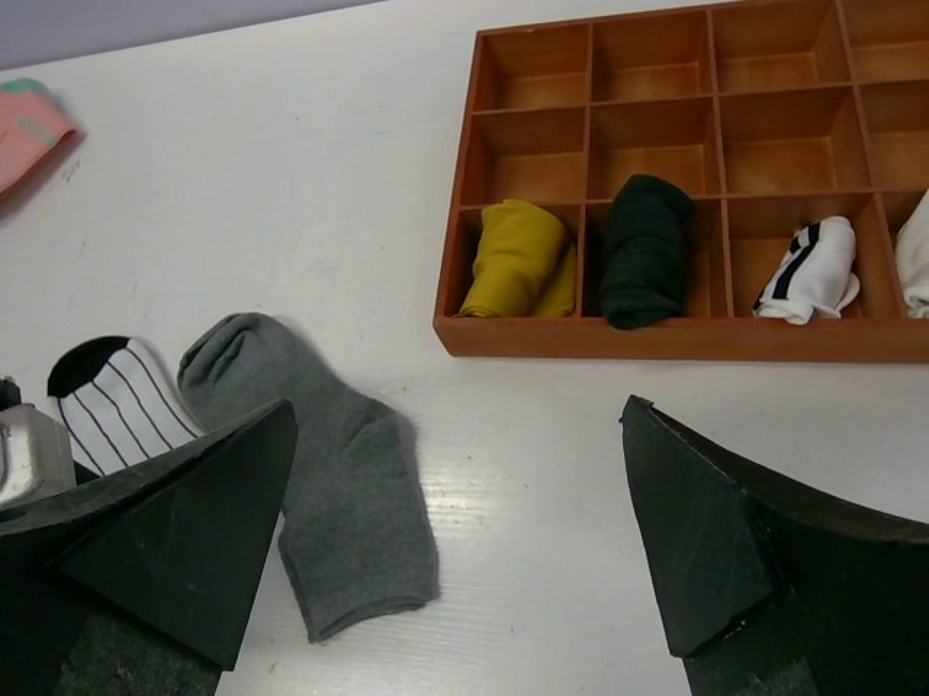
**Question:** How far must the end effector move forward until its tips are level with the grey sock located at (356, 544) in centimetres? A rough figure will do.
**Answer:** 5

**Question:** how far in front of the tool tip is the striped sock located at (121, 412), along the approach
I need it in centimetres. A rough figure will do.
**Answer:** 15

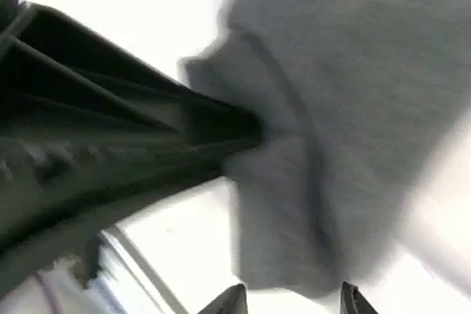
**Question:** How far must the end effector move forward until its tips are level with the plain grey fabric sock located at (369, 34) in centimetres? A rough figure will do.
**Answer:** 6

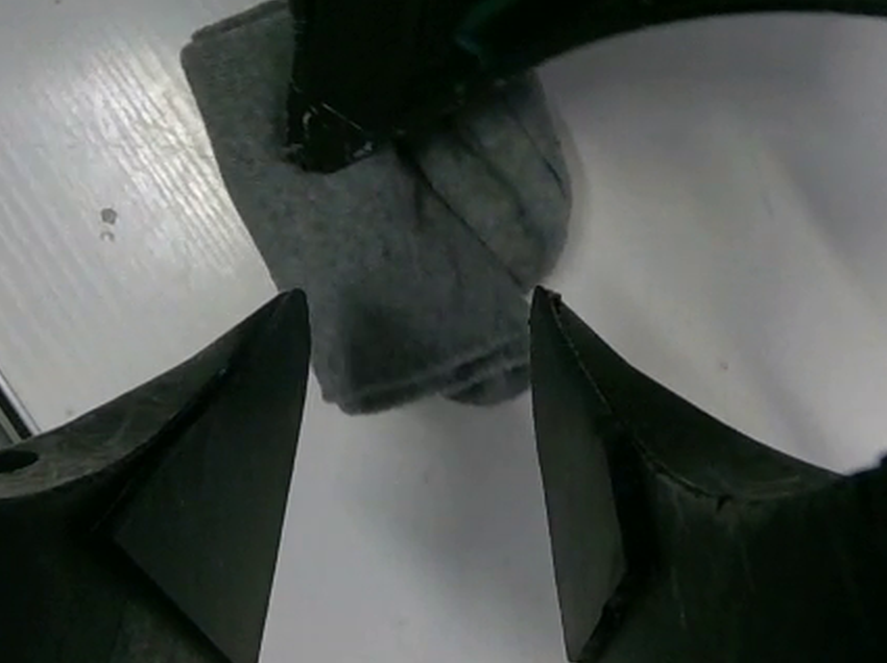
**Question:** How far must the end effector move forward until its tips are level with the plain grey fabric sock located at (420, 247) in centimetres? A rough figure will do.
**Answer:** 3

